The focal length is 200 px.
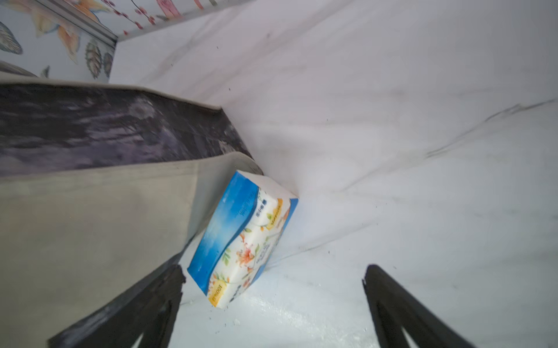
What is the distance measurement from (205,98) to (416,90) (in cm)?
34.7

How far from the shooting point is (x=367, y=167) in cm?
25.5

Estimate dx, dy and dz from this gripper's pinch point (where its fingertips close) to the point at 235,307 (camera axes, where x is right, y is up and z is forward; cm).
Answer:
(-5.8, -15.4, 20.8)

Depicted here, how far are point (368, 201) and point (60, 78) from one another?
790mm

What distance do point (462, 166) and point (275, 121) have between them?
0.242m

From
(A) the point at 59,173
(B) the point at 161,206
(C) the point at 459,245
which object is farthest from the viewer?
(C) the point at 459,245

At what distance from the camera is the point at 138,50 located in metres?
0.512

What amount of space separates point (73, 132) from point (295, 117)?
0.832ft

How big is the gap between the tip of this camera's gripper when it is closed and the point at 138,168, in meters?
0.136

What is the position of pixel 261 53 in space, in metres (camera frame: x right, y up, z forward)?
(-0.020, 0.188, 0.348)

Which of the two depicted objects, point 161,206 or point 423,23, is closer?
point 161,206

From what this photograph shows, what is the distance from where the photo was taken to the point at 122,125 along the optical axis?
0.204 m

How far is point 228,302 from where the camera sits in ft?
0.711

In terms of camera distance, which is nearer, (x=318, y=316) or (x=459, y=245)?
(x=459, y=245)

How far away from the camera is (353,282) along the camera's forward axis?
9.57 inches

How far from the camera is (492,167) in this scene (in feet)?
0.678

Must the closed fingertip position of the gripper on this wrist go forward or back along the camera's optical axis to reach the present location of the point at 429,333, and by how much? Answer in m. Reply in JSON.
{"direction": "back", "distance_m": 0.037}

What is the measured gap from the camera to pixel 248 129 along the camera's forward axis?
0.338m

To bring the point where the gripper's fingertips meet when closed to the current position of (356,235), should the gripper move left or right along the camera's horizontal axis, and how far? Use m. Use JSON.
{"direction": "right", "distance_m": 0.107}

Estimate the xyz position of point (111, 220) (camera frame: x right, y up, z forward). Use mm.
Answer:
(-121, -38, 146)

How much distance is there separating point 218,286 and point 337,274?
0.487 ft

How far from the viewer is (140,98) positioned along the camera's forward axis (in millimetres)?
238

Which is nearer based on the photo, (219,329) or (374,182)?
(374,182)

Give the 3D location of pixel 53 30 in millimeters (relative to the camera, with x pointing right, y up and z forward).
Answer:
(-566, 329, 502)

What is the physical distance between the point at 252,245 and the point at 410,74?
0.277m

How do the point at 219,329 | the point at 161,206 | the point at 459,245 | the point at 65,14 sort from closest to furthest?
the point at 161,206, the point at 459,245, the point at 219,329, the point at 65,14

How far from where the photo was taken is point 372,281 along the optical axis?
90mm
